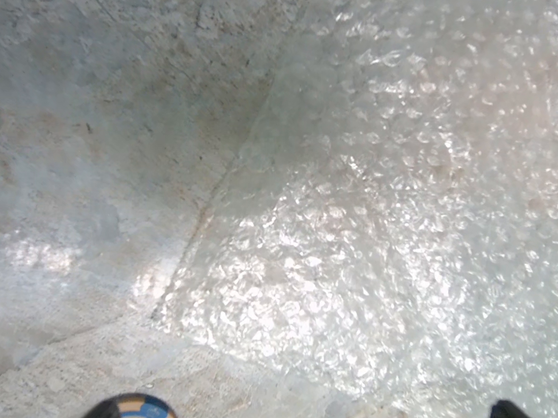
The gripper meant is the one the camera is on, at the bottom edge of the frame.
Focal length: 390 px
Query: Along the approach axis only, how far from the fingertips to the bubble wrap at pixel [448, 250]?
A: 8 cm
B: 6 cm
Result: A
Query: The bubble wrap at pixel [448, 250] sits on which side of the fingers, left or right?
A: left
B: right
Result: B
